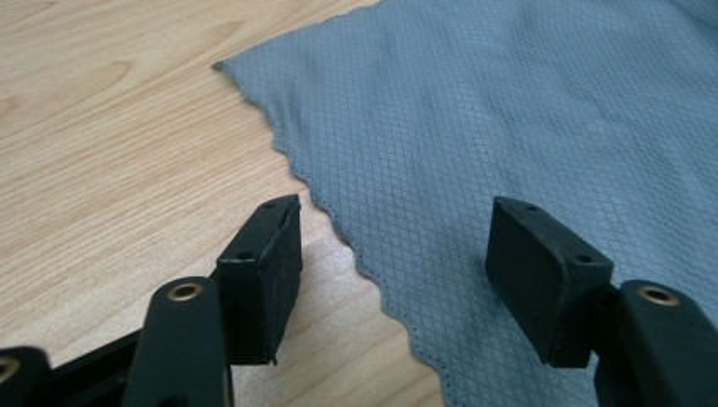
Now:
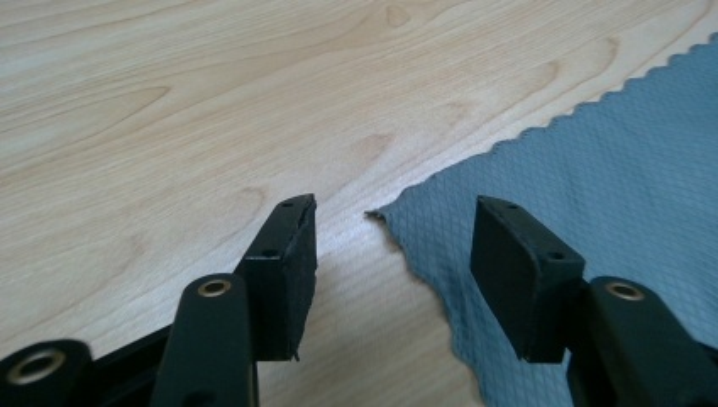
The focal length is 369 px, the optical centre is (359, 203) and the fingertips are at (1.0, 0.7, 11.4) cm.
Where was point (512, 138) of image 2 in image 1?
[342, 14]
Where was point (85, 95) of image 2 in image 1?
out of view
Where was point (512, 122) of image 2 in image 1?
[345, 6]
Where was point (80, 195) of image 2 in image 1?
out of view
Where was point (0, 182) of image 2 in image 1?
out of view
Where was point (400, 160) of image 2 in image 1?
[249, 35]
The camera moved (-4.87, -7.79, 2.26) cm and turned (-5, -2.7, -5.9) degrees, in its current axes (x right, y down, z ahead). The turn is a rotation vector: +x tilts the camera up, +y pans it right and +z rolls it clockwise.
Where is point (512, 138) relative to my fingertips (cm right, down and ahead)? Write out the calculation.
In image 1: (342, 14)
Lens distortion: small
Corrected for the turn = (342, 14) rotated by (5, 2.7, 5.9) degrees = (381, -29)
Shift in y = -29 − 138 = -167 px
Pixels from centre = -29 − 203 = -232 px
Depth = (focal length × move down − pixels from centre × move ahead) / shift = (369 × (-7.79) − (-232) × 2.26) / (-167) = (-2874.51 − (-524.32)) / (-167) = -2350.19 / (-167) = 14.1 cm
Right of the camera = (x − centre x) × depth / focal length = (512 − 359) × 14.1 / 369 = 5.8 cm
Down from the camera = (y − centre y) × depth / focal length = (138 − 203) × 14.1 / 369 = -2.5 cm
Offset = (right, down, depth) − fingertips = (5.8, -2.5, 14.1) − (1.0, 0.7, 11.4) = (4.8, -3.2, 2.7) cm
Between the fingers? no
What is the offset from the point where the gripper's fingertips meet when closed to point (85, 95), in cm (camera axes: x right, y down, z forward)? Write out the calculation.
In image 1: out of view, so can't triangulate
Estimated depth ≈ 14.8 cm
Right of the camera = (x − centre x) × depth / focal length = (85 − 359) × 14.8 / 369 = -11.0 cm
Down from the camera = (y − centre y) × depth / focal length = (95 − 203) × 14.8 / 369 = -4.3 cm
Offset = (right, down, depth) − fingertips = (-11.0, -4.3, 14.8) − (1.0, 0.7, 11.4) = (-12.0, -5.0, 3.4) cm
Between the fingers? no
